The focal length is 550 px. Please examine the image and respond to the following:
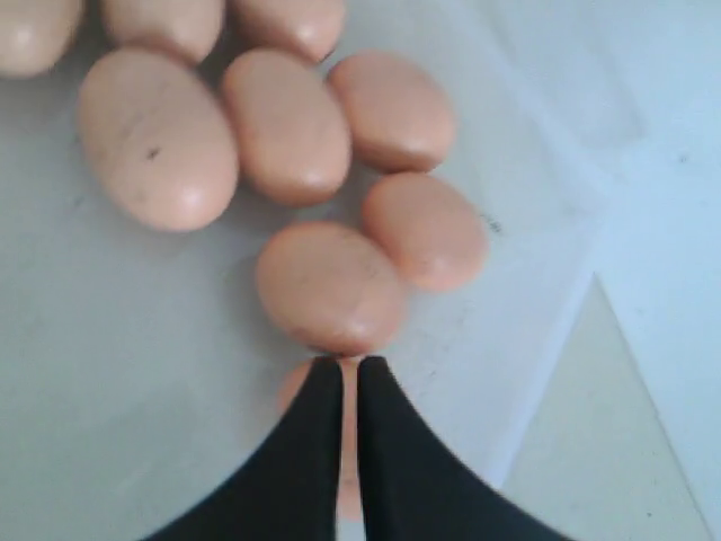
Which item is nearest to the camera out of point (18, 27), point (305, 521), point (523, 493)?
point (305, 521)

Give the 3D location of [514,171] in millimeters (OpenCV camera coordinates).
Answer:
(82, -40, 294)

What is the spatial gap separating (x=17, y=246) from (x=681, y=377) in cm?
30.7

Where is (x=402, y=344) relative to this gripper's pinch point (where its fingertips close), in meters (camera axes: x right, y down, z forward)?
(0.020, 0.010, 0.122)

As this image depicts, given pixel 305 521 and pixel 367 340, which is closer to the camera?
pixel 305 521

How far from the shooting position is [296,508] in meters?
0.07

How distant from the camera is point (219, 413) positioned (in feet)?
0.66

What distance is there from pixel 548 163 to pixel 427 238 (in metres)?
0.13

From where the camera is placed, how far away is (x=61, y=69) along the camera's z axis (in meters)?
0.20

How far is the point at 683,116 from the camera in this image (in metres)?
0.25

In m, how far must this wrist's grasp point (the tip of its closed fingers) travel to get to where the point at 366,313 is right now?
0.07

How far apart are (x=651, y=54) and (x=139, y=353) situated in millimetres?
249

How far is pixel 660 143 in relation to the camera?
0.26m

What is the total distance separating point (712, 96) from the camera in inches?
9.39

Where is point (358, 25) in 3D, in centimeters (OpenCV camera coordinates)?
(0.0, -10.5, 26.4)

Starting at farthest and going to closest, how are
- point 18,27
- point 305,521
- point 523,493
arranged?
point 523,493
point 18,27
point 305,521

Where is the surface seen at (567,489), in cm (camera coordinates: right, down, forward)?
(9.9, 11.4, 26.5)

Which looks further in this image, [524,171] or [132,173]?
[524,171]

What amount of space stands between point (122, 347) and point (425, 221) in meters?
0.12

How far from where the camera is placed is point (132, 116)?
16.6 cm

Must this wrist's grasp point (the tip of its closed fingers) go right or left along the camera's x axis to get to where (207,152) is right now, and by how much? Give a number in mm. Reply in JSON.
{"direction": "left", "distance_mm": 47}

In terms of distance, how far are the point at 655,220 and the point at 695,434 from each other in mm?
119

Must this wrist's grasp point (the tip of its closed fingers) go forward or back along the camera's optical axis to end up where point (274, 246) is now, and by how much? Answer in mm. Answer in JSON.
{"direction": "forward", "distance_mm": 71}

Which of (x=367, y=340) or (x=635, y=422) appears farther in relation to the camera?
(x=635, y=422)

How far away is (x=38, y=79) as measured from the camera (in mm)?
195

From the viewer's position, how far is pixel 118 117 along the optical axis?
166 millimetres

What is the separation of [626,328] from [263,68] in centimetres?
23.9
